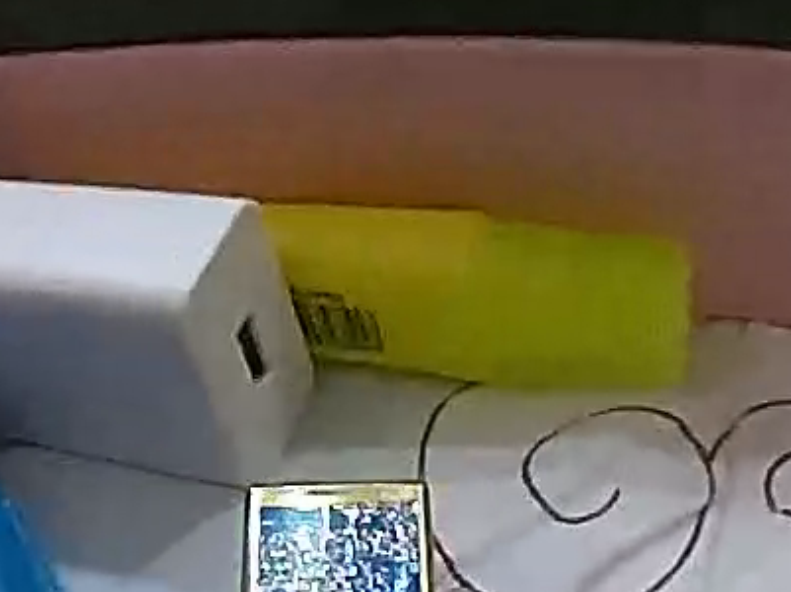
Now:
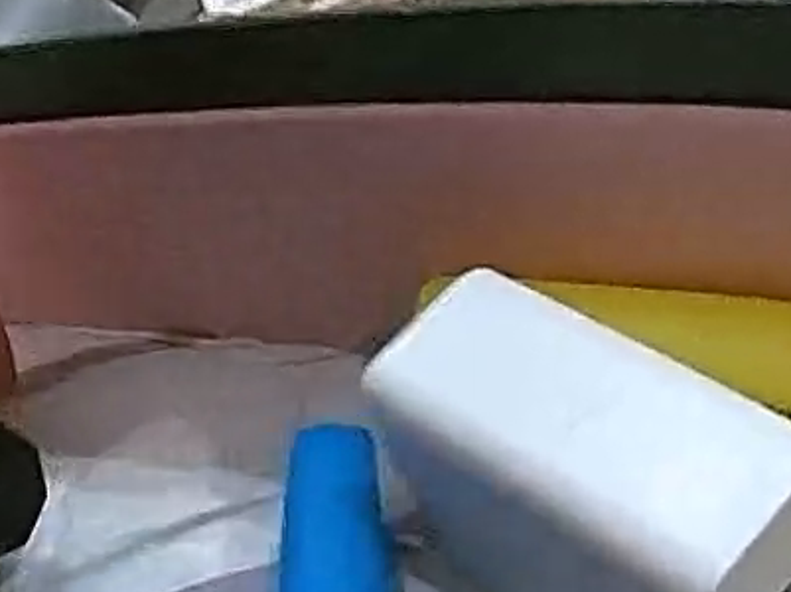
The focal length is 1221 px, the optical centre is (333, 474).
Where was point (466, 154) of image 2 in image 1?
[62, 95]
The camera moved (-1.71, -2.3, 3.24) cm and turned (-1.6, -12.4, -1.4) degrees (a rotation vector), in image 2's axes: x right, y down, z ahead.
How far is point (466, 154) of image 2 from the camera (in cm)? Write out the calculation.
Same point in image 1: (62, 95)
Lens distortion: too large to triangulate
Depth ≈ 14.1 cm
